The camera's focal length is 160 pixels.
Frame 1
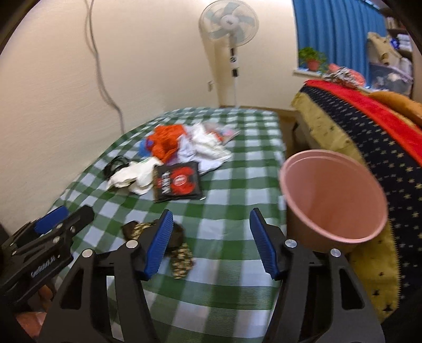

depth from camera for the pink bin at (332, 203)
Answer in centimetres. around 35.0 cm
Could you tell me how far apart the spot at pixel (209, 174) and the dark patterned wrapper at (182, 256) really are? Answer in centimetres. around 16.5 cm
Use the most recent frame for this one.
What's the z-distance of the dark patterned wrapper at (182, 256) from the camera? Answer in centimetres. around 15.9 cm
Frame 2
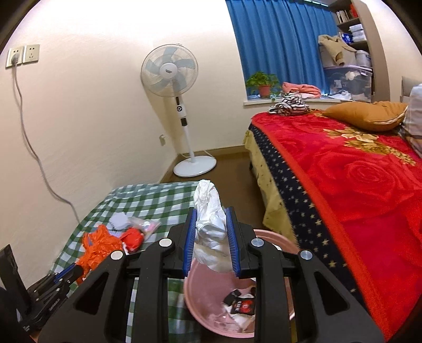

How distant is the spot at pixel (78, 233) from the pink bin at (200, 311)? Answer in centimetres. around 48.3 cm
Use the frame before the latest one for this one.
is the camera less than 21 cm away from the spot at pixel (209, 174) no
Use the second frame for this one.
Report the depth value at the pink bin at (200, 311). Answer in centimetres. around 23.3 cm
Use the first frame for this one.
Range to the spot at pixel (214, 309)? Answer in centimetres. around 11.9 cm
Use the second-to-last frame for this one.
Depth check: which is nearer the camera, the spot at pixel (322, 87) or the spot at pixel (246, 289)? the spot at pixel (246, 289)
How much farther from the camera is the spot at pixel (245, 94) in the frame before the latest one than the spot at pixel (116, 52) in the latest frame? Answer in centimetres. 74.8 cm
